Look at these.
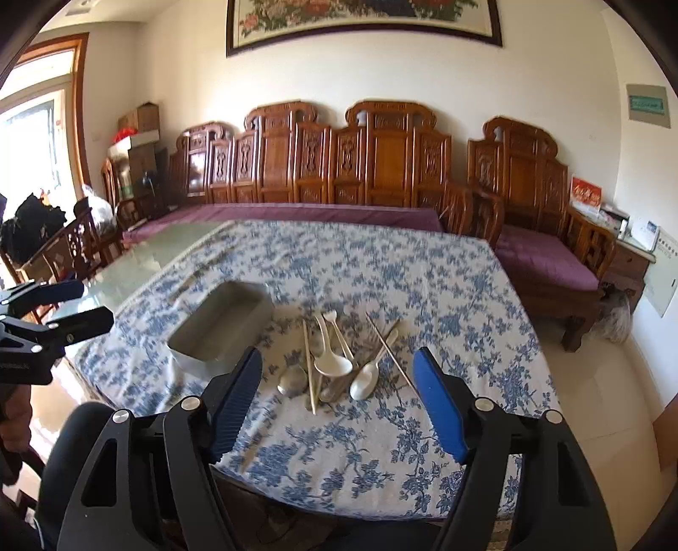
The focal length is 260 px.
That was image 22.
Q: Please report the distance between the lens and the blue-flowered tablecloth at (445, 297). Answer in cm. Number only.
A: 53.6
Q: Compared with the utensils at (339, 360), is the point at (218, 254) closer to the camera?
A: no
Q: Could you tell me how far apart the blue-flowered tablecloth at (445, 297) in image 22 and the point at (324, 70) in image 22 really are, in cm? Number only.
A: 152.9
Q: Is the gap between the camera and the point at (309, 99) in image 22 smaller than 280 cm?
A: yes
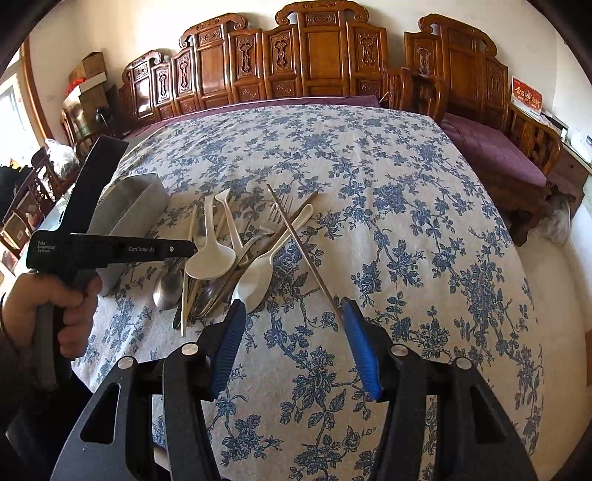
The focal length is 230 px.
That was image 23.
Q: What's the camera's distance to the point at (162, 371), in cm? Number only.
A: 6.2
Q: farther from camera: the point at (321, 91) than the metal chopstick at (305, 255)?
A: yes
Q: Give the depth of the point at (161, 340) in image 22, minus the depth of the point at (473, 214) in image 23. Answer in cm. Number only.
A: 17.4
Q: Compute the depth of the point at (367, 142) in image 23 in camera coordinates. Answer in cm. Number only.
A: 39.8
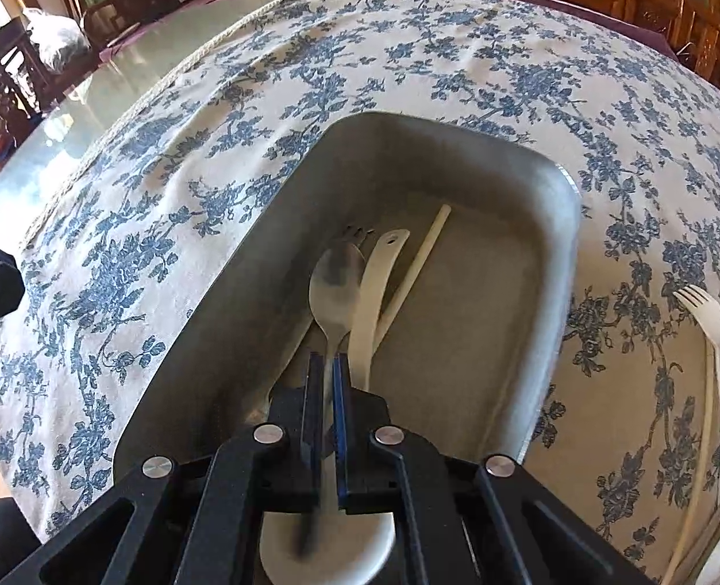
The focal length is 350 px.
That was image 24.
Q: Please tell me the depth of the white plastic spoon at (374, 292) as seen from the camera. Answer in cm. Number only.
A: 15.6
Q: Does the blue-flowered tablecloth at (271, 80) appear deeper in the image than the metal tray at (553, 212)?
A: yes
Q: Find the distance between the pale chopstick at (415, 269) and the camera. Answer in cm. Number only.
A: 17.2
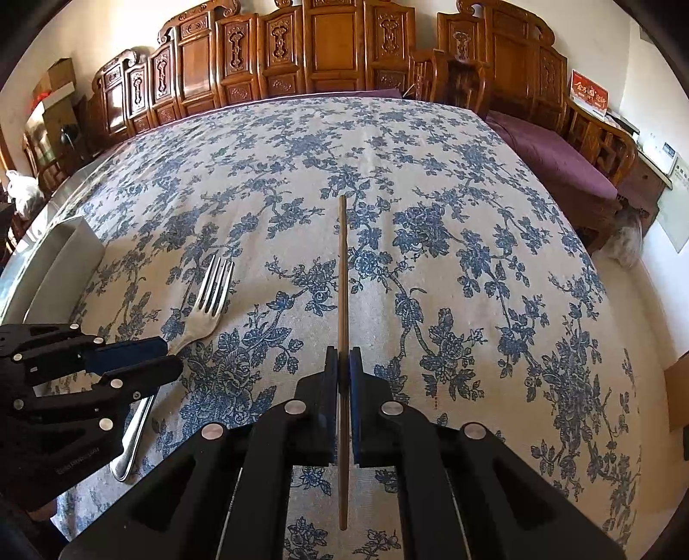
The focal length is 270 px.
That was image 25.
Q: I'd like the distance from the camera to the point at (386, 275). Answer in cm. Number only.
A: 17.9
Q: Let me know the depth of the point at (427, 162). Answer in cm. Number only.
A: 27.7
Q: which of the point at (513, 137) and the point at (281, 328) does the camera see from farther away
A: point at (513, 137)
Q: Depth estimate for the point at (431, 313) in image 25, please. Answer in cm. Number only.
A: 16.1
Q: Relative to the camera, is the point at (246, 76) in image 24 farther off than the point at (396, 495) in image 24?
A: yes
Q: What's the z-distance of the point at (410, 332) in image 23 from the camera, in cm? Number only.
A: 17.4
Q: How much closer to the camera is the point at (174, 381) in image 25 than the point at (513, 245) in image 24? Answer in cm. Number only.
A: 3.9
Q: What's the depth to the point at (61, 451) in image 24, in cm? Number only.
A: 14.6
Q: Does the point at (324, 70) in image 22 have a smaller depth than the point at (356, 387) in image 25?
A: no
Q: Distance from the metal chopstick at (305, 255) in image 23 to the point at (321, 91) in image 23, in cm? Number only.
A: 120.7
